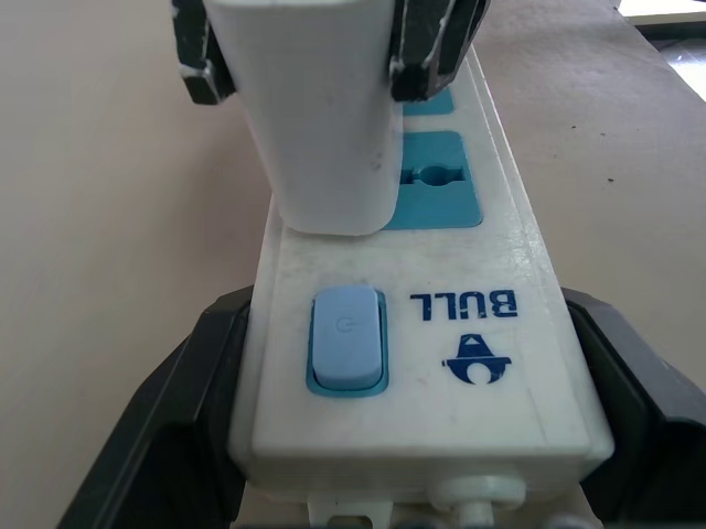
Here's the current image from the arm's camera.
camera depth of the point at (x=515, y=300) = 7.7 cm.
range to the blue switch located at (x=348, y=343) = 7.0 cm.
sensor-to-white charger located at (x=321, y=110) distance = 5.9 cm.
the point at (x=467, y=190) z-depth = 9.4 cm.
